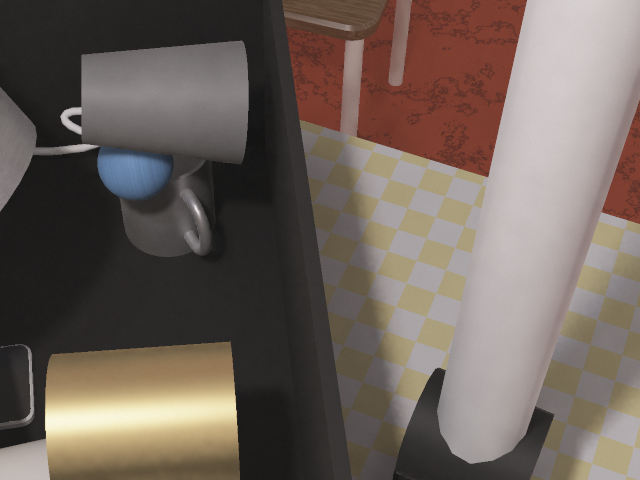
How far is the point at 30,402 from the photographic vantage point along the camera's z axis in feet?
2.826

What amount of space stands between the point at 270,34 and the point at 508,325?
0.349m

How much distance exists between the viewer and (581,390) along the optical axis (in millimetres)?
895

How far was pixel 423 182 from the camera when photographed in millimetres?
1028

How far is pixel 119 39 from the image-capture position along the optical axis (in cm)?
93.0

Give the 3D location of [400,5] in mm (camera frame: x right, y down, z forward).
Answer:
(149, -434, 2114)

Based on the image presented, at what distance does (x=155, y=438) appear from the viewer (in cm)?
65.7

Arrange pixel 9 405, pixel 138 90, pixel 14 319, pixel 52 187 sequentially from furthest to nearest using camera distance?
pixel 52 187 → pixel 14 319 → pixel 9 405 → pixel 138 90

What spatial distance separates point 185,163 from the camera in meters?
0.979

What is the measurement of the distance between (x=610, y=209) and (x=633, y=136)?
0.201 metres

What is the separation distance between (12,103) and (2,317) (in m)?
0.249

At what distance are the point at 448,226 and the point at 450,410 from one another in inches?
12.79

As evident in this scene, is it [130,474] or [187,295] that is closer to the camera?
[130,474]

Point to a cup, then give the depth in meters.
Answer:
(168,100), 0.783 meters

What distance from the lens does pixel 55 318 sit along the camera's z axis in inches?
36.22

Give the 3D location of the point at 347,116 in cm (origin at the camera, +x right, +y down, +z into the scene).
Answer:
(4.4, -19.7, 182.6)

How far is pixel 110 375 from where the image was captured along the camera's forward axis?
2.196ft

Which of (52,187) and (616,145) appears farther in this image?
(52,187)
